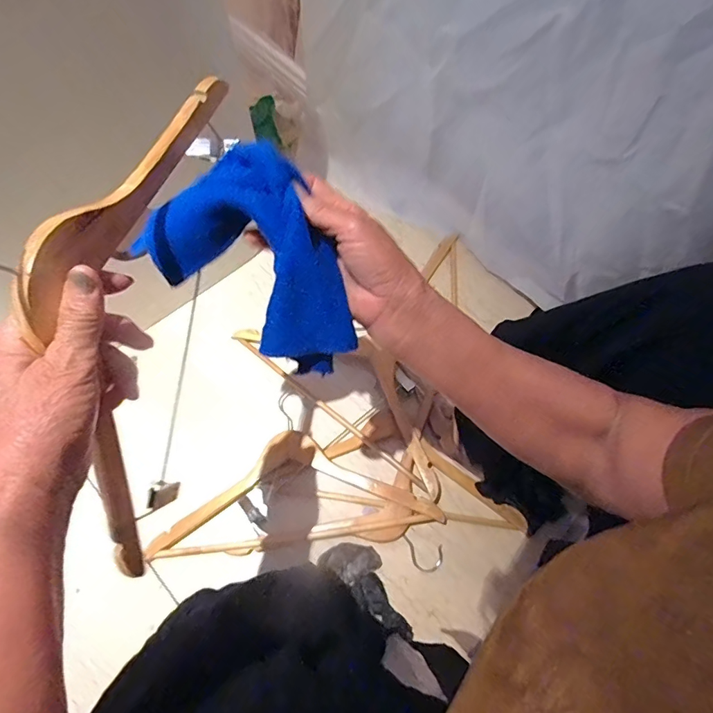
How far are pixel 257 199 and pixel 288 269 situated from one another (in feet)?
0.168

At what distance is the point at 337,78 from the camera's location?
2.271ft

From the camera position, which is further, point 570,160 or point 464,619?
point 464,619

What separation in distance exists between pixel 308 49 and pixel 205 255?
52.6cm

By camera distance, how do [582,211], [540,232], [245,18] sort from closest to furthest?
[582,211], [540,232], [245,18]

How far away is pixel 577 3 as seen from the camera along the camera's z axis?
41.4 cm

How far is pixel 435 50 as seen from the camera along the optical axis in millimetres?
566

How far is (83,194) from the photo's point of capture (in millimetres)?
500

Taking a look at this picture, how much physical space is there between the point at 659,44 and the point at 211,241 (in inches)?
16.42

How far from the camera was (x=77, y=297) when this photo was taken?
0.241 m

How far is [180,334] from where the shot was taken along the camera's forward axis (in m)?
0.685

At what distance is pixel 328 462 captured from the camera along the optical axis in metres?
0.652

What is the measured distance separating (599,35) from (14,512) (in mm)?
575

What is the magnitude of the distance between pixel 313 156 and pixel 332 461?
21.42 inches

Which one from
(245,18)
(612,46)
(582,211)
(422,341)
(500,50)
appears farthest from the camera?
(245,18)

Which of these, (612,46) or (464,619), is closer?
(612,46)

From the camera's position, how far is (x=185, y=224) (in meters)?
0.317

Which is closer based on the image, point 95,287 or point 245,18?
point 95,287

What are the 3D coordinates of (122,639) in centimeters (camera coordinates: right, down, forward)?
(-29.6, 35.8, 56.4)

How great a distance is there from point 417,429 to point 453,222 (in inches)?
14.06

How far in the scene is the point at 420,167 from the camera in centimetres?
72.3

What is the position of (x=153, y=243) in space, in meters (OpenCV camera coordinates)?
(-0.149, -0.083, 0.328)

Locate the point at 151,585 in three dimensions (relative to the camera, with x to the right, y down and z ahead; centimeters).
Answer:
(-27.3, 30.4, 59.4)
